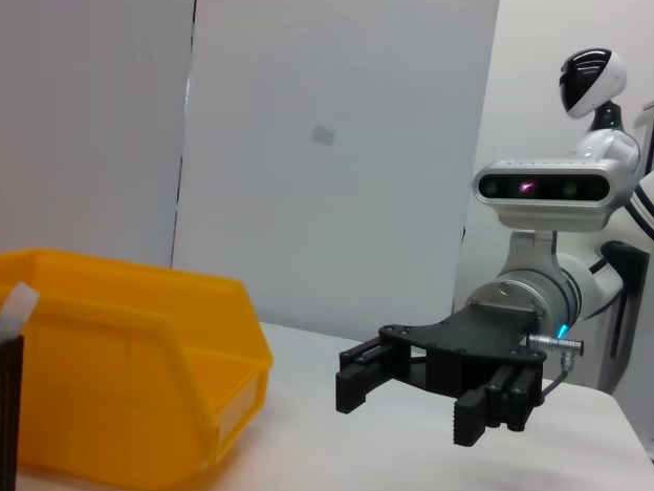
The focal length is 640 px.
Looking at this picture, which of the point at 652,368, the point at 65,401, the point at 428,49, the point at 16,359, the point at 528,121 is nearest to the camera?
the point at 16,359

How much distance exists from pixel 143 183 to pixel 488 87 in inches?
73.02

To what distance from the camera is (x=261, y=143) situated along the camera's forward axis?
0.883m

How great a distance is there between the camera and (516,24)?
7.715 feet

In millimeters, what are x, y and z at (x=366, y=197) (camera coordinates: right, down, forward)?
(53, -65, 864)

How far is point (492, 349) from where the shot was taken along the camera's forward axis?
0.360 m

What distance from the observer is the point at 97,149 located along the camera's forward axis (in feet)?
2.337

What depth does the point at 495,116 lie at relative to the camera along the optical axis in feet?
7.884

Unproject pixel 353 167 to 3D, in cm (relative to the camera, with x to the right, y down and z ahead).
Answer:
(3.6, -10.6, 86.4)

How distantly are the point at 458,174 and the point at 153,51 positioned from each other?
0.416 metres

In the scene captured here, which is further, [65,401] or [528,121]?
[528,121]

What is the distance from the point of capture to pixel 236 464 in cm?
46.6

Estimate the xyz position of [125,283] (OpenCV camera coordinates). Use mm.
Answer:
(-165, 31, 522)

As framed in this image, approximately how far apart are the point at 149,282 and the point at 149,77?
37.6 centimetres

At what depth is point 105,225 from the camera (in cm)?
74.9

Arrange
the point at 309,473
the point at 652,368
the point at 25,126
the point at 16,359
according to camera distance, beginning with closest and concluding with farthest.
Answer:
the point at 16,359
the point at 309,473
the point at 25,126
the point at 652,368

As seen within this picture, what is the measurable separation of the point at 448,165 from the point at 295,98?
225mm

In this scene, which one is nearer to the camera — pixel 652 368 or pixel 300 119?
pixel 300 119

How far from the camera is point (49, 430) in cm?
40.9

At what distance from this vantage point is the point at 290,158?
87.8 cm

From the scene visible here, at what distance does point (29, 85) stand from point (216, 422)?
38.5cm

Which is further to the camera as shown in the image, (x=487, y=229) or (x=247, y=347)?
(x=487, y=229)

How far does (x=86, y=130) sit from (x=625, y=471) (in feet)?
2.016
